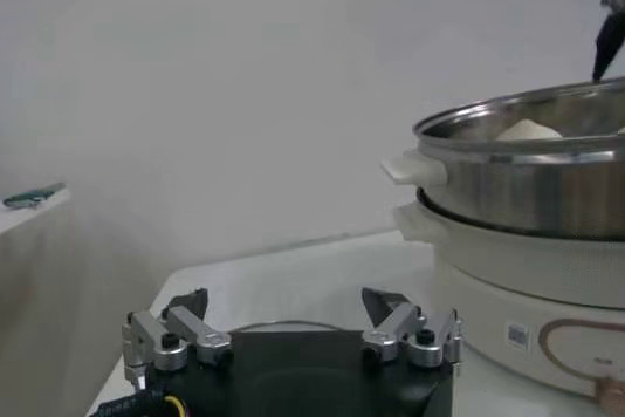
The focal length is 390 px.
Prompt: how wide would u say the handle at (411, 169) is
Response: 5.6 centimetres

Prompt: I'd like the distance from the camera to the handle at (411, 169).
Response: 35.1 centimetres

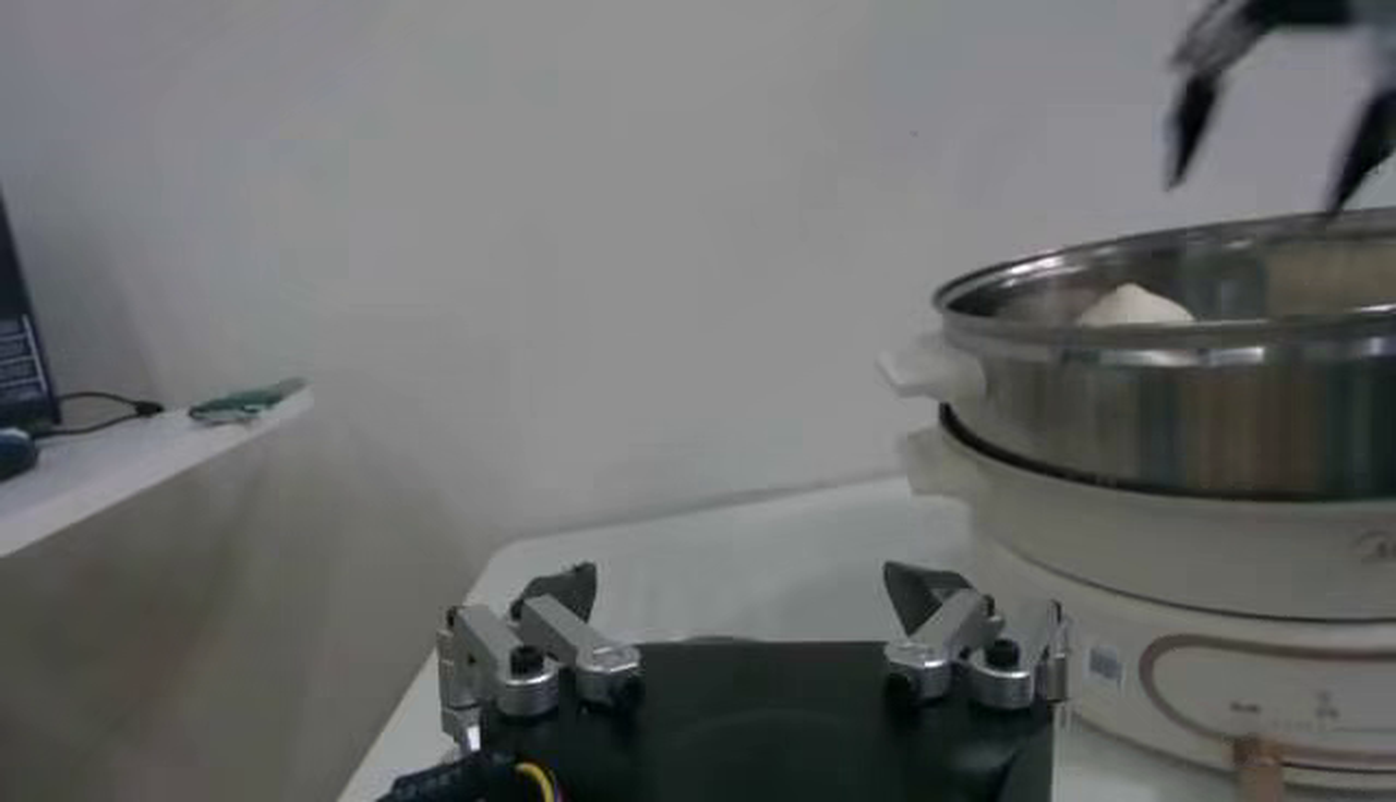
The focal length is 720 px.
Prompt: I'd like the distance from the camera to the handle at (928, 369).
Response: 37.1 centimetres

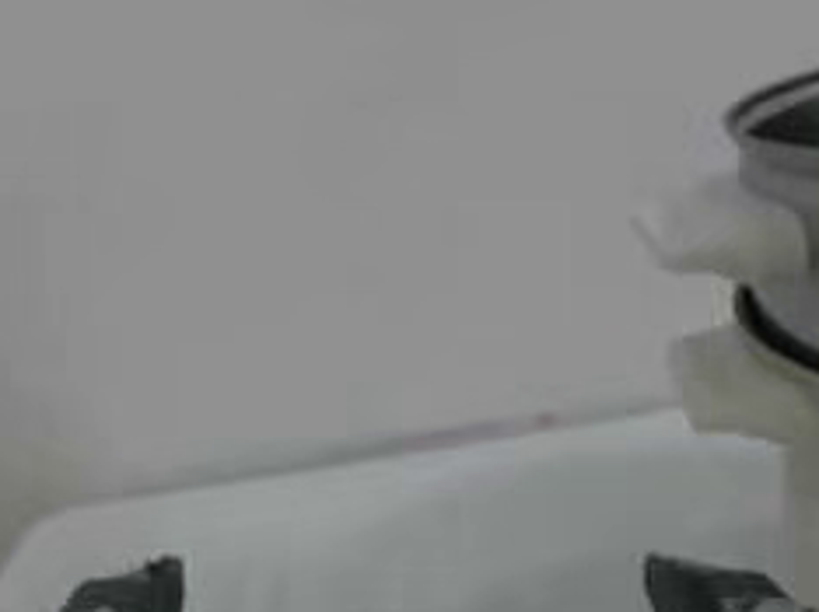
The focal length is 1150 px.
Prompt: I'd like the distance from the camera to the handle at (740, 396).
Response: 39.3 centimetres

